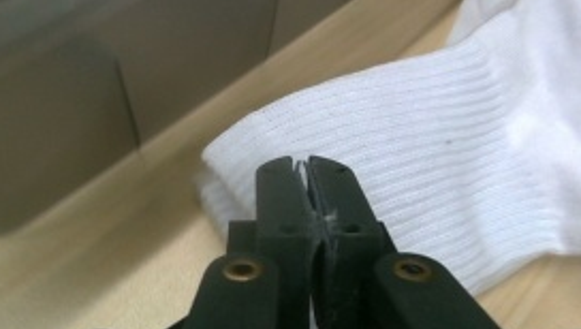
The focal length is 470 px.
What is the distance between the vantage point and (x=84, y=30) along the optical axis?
0.095 metres

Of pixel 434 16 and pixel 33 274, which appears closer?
pixel 33 274

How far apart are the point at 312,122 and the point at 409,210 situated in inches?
1.32

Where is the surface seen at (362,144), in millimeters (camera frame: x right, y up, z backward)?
(19, 5, -124)

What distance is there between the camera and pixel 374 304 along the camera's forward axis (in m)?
0.072

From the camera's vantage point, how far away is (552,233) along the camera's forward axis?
14.7cm

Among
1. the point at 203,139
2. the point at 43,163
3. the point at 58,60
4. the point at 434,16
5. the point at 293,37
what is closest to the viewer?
the point at 58,60

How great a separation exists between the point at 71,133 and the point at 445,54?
0.116m

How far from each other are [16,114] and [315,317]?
7.8cm

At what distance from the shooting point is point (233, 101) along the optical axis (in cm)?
17.3

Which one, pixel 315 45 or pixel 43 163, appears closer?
pixel 43 163

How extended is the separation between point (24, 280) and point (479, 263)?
132 mm

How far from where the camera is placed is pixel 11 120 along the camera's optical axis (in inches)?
3.96

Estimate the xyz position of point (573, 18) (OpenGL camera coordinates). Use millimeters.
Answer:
(103, 53, -176)

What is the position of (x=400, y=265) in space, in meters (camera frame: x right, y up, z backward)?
(0.017, -0.016, -0.074)

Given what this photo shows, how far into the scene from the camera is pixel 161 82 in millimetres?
135

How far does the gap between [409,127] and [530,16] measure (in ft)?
0.260

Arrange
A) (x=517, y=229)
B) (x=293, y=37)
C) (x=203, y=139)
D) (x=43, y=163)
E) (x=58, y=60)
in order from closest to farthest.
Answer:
(x=58, y=60) → (x=43, y=163) → (x=517, y=229) → (x=203, y=139) → (x=293, y=37)

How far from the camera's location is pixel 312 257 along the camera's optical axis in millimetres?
79

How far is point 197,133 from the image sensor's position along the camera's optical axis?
0.539 feet

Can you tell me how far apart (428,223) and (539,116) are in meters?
0.071

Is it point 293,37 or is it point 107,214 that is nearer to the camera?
point 107,214

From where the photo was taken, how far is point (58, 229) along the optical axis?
141 millimetres
